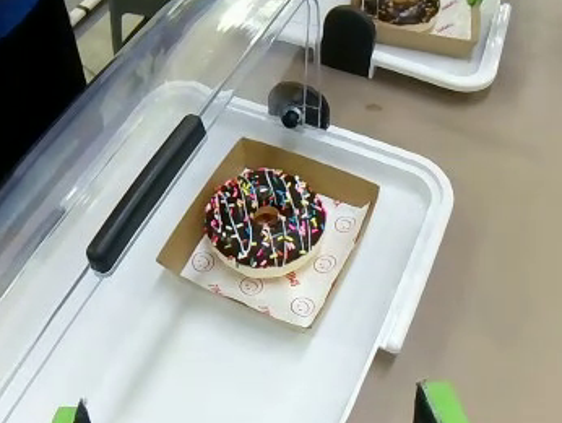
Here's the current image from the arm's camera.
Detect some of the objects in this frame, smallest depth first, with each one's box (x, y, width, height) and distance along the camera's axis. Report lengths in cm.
- chocolate donut: [205, 168, 121, 109]; 44.6 cm
- brown cardboard tray: [158, 138, 220, 139]; 48.7 cm

